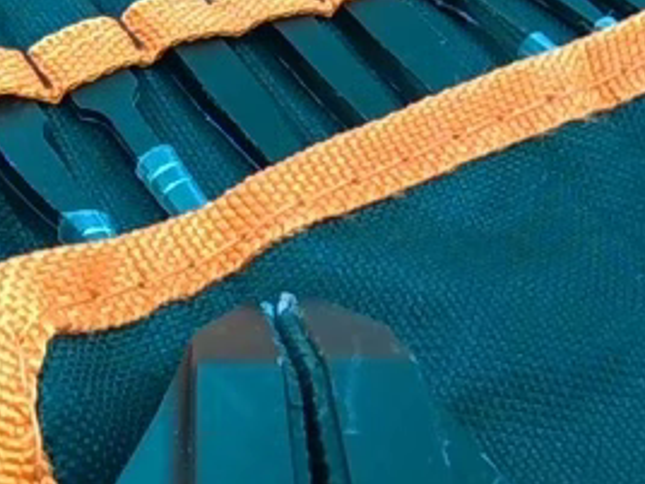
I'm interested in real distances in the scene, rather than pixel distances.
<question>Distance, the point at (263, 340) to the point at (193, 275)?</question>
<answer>0.024 m</answer>
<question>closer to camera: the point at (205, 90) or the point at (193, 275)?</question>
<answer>The point at (193, 275)</answer>
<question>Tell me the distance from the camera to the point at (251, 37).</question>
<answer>0.141 m</answer>
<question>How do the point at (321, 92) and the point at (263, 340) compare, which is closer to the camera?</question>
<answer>The point at (263, 340)</answer>
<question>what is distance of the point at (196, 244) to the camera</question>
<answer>0.110 m</answer>
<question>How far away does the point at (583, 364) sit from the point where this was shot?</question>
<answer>0.112 m</answer>
